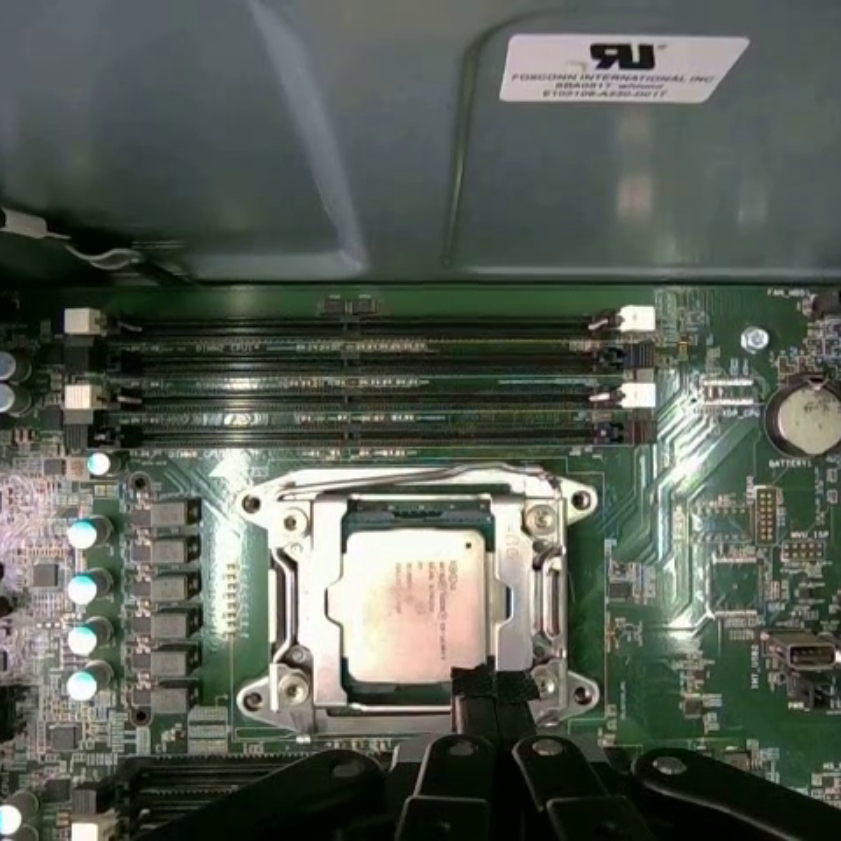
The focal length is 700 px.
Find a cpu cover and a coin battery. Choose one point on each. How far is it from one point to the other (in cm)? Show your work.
Cpu cover: at (296, 605), depth ≈ 19.3 cm
Coin battery: at (805, 419), depth ≈ 19.7 cm
Gap in the image plane ≈ 15.3 cm
Depth gap = 19.7 - 19.3 = 0.4 cm
Total distance = √(gap in the image plane² + depth gap²) = √(15.3² + 0.4²) = 15.3 cm
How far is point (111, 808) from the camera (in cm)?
17.9
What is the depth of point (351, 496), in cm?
19.4
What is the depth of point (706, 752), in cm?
20.0
